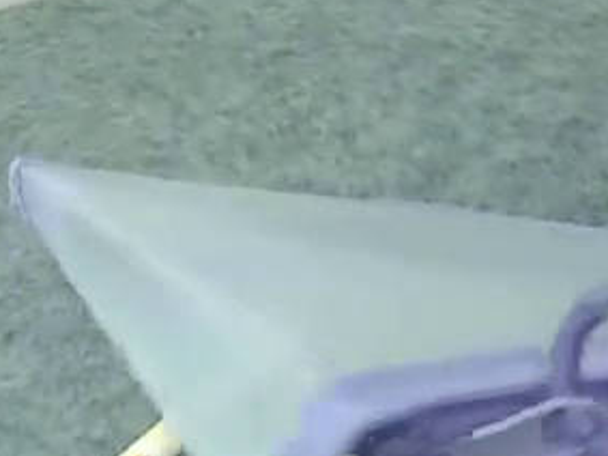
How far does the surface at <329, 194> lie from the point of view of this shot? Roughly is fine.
36 cm.
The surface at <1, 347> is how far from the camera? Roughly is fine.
30 cm.
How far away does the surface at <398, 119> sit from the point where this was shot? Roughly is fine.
40 cm.
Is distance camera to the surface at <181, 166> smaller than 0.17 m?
No.
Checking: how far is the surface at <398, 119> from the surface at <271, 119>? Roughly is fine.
5 cm.
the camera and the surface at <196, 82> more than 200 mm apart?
Yes.
